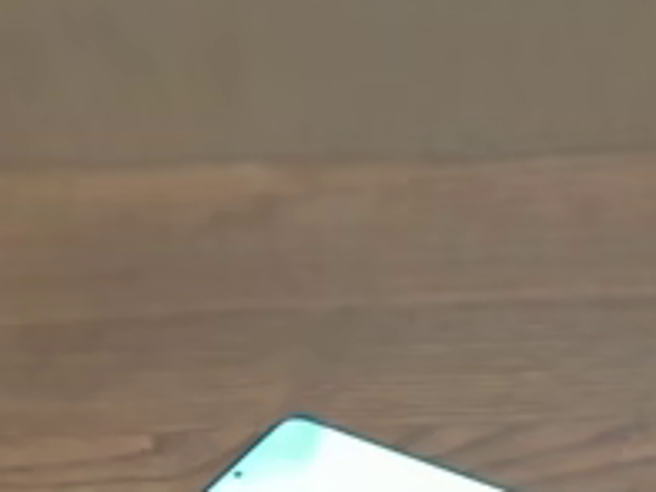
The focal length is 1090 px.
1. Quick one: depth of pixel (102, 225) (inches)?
Roughly 22.3 inches.
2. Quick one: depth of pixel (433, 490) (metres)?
Roughly 0.356 metres.
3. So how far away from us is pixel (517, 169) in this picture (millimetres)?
Roughly 603 millimetres.
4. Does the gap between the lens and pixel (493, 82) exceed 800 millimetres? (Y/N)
N.
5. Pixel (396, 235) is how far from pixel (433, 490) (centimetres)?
Roughly 20.3 centimetres.
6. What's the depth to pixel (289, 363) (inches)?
Roughly 17.5 inches.
